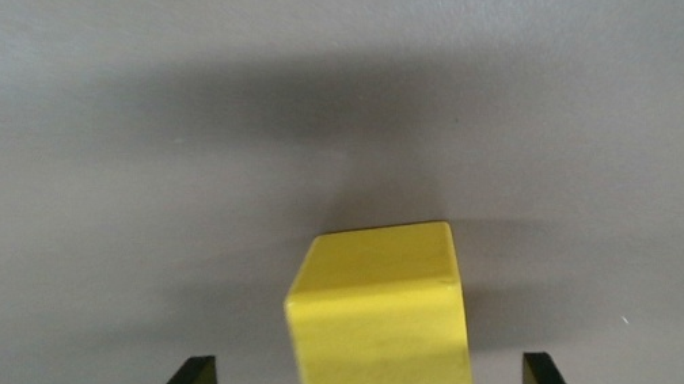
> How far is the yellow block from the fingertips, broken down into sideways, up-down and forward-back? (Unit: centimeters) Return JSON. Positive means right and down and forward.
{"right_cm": 0.4, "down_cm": -1.7, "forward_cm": -1.2}
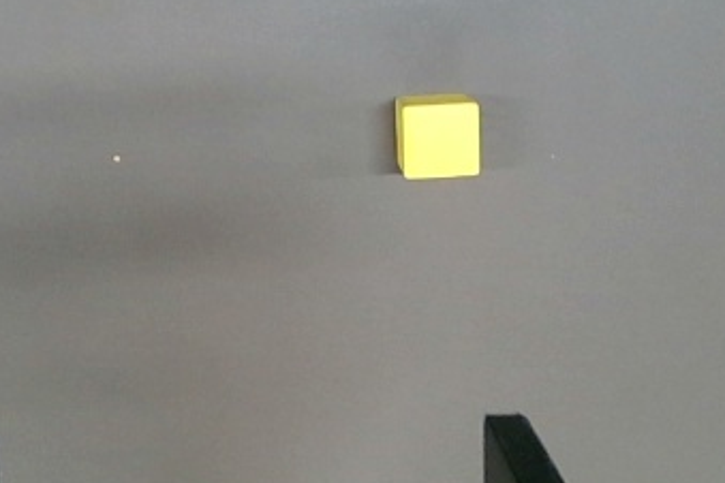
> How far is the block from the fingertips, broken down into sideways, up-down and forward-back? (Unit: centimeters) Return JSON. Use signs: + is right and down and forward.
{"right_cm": 10.7, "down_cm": -1.2, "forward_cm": 37.7}
